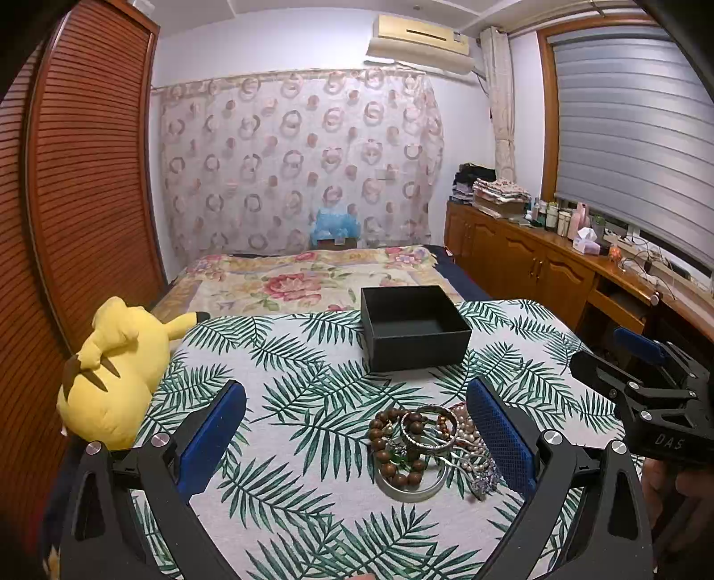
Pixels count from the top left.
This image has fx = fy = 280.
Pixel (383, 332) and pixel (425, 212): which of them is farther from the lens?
pixel (425, 212)
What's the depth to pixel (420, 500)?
approx. 19.4 centimetres
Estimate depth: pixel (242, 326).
approx. 42.3 centimetres
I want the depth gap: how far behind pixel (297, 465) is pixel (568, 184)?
approx. 112.6 centimetres
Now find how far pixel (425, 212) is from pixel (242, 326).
approx. 208.8 centimetres
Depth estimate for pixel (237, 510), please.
approx. 17.5 centimetres
